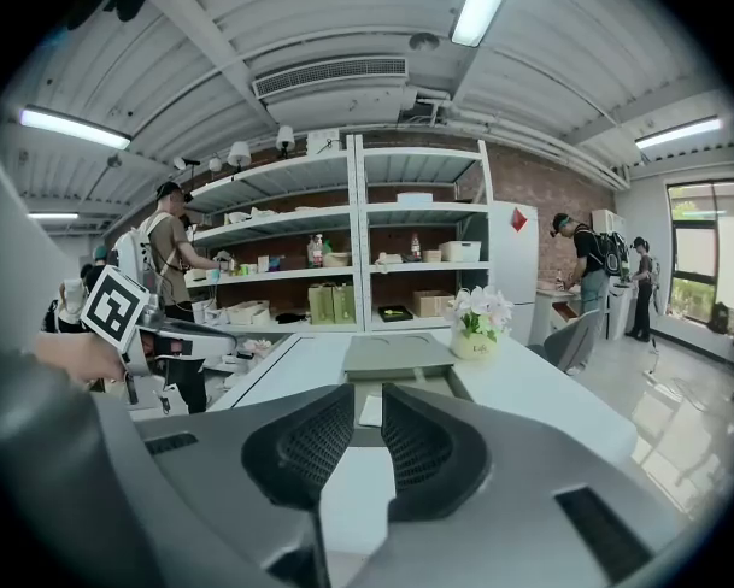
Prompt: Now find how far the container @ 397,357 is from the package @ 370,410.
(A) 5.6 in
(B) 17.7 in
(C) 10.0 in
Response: (A) 5.6 in

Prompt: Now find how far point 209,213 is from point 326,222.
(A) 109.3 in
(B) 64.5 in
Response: (B) 64.5 in

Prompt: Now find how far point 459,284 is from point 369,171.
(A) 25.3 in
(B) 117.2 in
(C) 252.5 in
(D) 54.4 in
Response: (D) 54.4 in

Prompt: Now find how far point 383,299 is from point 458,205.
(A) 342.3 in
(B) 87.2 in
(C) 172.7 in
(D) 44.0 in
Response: (D) 44.0 in

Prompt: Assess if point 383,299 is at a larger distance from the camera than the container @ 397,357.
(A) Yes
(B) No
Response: (A) Yes

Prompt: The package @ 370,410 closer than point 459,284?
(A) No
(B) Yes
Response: (B) Yes

